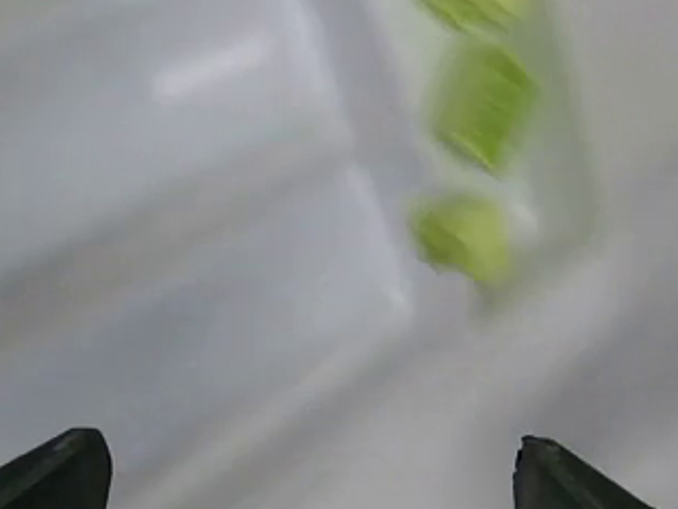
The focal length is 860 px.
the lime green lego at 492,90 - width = 4 centimetres
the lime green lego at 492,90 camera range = 35 centimetres
